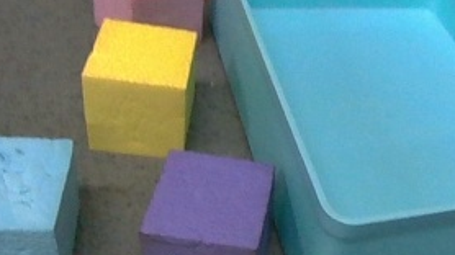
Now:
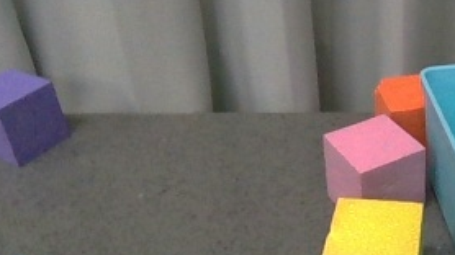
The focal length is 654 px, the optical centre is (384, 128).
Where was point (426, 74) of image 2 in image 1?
out of view
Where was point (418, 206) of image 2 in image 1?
[192, 35]
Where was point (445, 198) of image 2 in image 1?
[223, 35]
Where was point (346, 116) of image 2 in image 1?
out of view
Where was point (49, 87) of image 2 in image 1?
out of view
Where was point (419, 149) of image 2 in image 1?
out of view
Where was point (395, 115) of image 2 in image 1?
out of view
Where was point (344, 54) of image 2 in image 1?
out of view
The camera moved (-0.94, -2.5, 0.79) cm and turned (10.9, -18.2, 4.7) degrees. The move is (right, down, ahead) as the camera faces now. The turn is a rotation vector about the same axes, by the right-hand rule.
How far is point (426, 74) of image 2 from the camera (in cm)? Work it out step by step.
Same point in image 1: out of view, so can't triangulate
Depth by eye ≈ 52.3 cm
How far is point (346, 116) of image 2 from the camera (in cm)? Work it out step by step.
Same point in image 1: out of view, so can't triangulate
Depth by eye ≈ 66.8 cm
